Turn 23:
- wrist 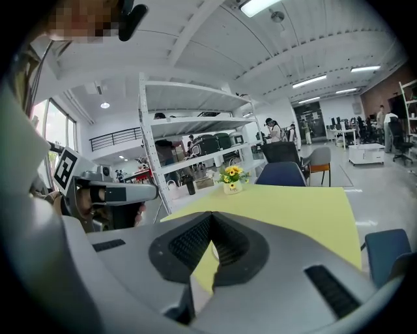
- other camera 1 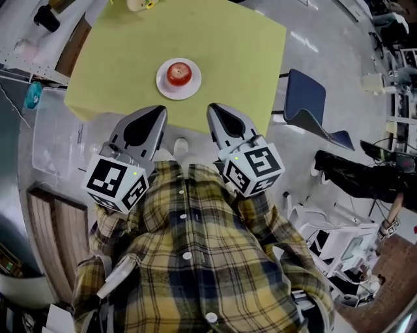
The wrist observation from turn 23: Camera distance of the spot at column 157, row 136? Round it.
123 cm
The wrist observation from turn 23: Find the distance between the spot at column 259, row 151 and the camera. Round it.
553 cm
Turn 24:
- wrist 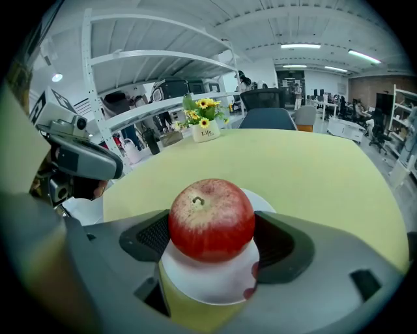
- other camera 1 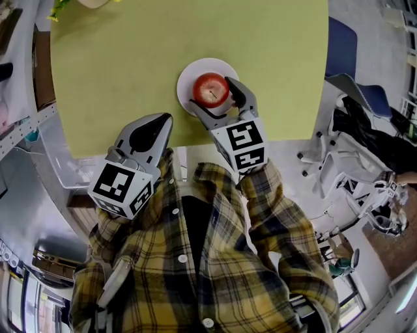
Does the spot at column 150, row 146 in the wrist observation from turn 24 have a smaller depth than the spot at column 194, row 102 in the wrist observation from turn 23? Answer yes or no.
yes
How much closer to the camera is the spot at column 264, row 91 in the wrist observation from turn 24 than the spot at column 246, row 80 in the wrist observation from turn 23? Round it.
154 cm
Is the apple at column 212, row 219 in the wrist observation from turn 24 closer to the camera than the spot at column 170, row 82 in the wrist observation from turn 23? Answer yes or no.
yes
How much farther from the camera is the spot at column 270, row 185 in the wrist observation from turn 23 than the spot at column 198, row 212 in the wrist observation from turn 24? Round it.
71 cm
